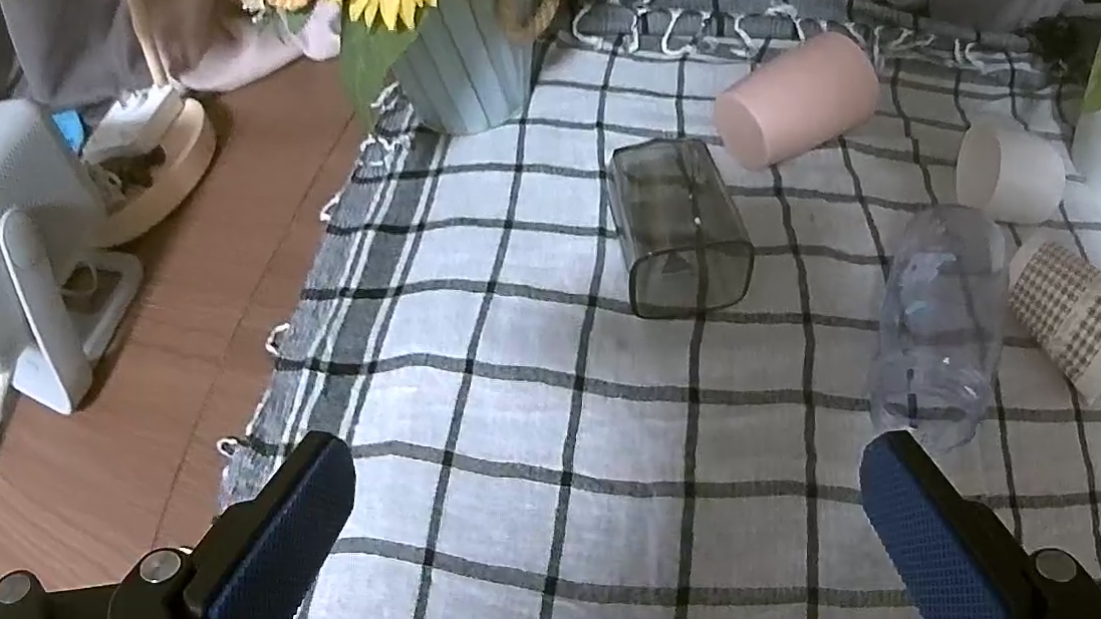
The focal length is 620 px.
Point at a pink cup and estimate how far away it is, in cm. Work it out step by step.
Position in the image: (817, 88)
Endpoints: (775, 58), (818, 145)
Span in pixels = sqrt((818 - 775)^2 + (145 - 58)^2) = 97 px
Physical span: about 6.6 cm
Depth = focal length * physical span / span in pixels = 620 * 6.6 / 97 = 42.2 cm
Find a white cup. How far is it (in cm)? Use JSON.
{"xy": [1007, 175], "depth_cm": 33.6}
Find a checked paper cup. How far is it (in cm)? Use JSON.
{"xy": [1085, 320], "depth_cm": 26.3}
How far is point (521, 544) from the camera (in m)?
0.27
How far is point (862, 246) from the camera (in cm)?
37.0
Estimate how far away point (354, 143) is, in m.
0.47
